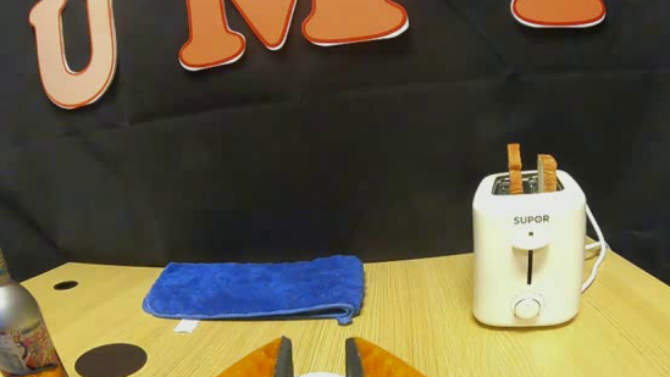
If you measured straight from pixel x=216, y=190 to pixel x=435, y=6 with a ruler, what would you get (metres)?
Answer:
0.468 m
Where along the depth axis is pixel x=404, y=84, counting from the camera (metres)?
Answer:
0.517 m
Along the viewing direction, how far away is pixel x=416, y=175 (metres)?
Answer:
0.556 m
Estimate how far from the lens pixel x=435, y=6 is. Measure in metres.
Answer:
0.469 m
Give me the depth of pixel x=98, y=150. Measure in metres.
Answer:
0.641 m
